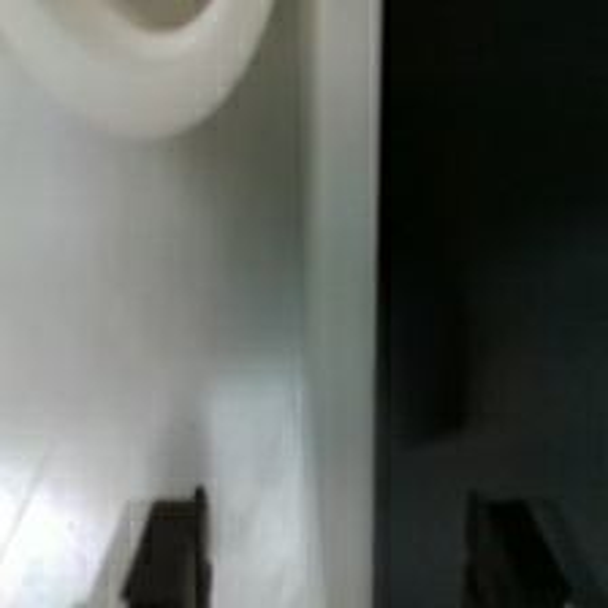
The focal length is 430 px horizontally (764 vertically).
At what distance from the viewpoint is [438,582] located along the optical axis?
11.3 cm

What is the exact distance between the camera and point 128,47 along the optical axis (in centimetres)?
7.3

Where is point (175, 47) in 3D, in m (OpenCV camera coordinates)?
(-0.023, -0.024, 0.074)

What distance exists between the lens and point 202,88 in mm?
75

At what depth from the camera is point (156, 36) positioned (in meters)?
0.07

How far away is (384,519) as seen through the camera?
0.350 feet

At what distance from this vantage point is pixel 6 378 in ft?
0.28

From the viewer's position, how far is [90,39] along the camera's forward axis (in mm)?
71

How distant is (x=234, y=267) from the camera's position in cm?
8.8

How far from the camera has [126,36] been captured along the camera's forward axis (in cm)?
7.3
